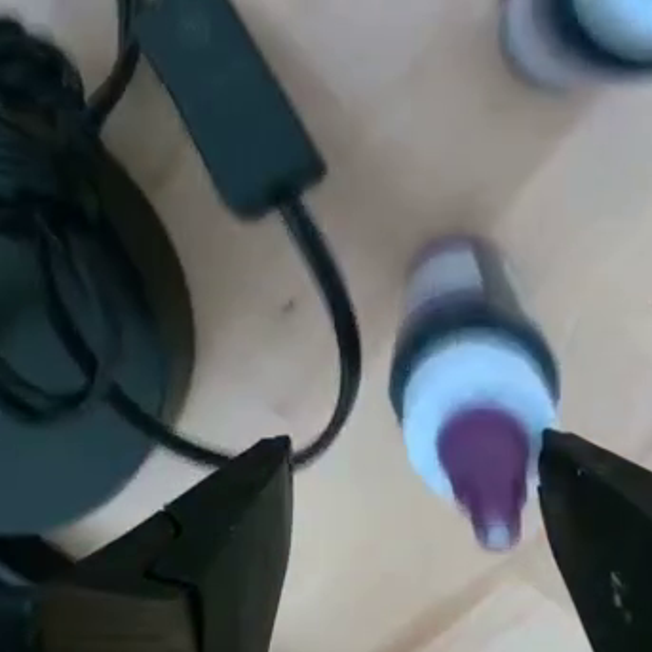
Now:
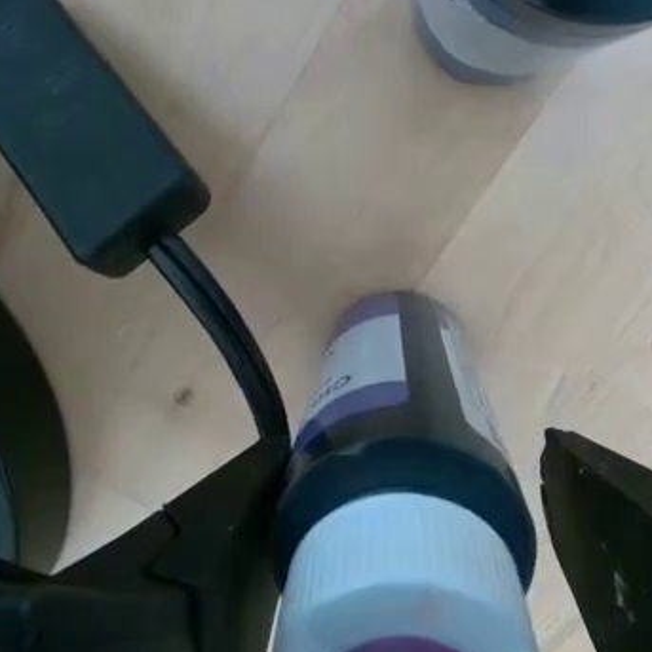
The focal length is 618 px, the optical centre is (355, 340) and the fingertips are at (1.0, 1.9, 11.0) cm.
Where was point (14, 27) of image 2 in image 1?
[202, 28]
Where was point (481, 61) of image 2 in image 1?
[548, 74]
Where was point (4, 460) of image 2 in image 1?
[159, 338]
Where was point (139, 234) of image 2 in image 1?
[271, 195]
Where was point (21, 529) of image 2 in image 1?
[165, 393]
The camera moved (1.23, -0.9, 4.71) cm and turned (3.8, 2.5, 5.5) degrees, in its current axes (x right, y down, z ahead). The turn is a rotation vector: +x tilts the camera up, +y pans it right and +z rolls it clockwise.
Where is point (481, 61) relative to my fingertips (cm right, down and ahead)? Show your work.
In image 1: (548, 74)
Lens distortion: small
Corrected for the turn = (548, 74) rotated by (-3.8, -2.5, -5.5) degrees = (491, 109)
Disparity in y = 109 - 61 = 48 px
Pixels from centre = 109 - 340 = -231 px
Depth = (focal length * move down - pixels from centre * move ahead) / disparity = (618 * (-0.9) - (-231) * 4.71) / 48 = (-556.2 - (-1088.01)) / 48 = 531.81 / 48 = 11.1 cm
Right of the camera = (x - centre x) * depth / focal length = (481 - 355) * 11.1 / 618 = 2.3 cm
Down from the camera = (y - centre y) * depth / focal length = (61 - 340) * 11.1 / 618 = -5.0 cm
Offset = (right, down, depth) - fingertips = (2.3, -5.0, 11.1) - (1.0, 1.9, 11.0) = (1.3, -6.9, 0.1) cm
Between the fingers? no
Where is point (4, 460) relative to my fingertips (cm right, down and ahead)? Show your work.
In image 1: (159, 338)
Lens distortion: small
Corrected for the turn = (159, 338) rotated by (-3.8, -2.5, -5.5) degrees = (131, 400)
Disparity in x = 131 - 4 = 127 px
Pixels from centre = 131 - 355 = -224 px
Depth = (focal length * move right - pixels from centre * move ahead) / disparity = (618 * 1.23 - (-224) * 4.71) / 127 = (760.14 - (-1055.04)) / 127 = 1815.18 / 127 = 14.3 cm
Right of the camera = (x - centre x) * depth / focal length = (4 - 355) * 14.3 / 618 = -8.1 cm
Down from the camera = (y - centre y) * depth / focal length = (460 - 340) * 14.3 / 618 = 2.8 cm
Offset = (right, down, depth) - fingertips = (-8.1, 2.8, 14.3) - (1.0, 1.9, 11.0) = (-9.1, 0.9, 3.3) cm
Between the fingers? no
